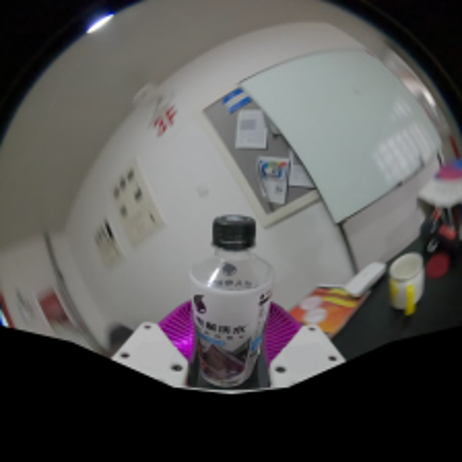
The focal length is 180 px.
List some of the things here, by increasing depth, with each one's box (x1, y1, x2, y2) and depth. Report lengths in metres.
orange paper booklet: [289, 287, 369, 336]; 0.386 m
white paper sheet: [289, 151, 316, 188]; 1.058 m
white paper sheet: [235, 109, 268, 148]; 1.088 m
white paper sheet: [258, 157, 289, 204]; 1.108 m
gray bulletin board: [204, 99, 320, 227]; 1.136 m

